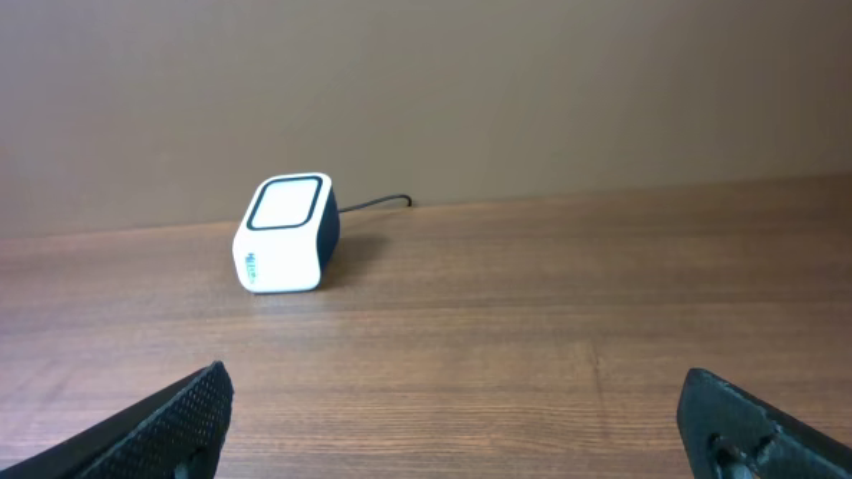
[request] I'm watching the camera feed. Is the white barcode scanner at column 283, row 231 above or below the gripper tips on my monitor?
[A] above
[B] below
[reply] A
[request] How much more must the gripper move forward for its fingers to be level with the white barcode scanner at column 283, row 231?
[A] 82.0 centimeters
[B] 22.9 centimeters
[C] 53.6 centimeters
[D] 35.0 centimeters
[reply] D
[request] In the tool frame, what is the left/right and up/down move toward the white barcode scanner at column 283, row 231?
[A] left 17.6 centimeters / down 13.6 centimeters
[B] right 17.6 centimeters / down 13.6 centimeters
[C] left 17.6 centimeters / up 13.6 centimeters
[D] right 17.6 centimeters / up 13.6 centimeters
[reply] A
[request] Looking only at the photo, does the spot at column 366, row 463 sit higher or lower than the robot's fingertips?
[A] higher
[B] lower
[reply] B
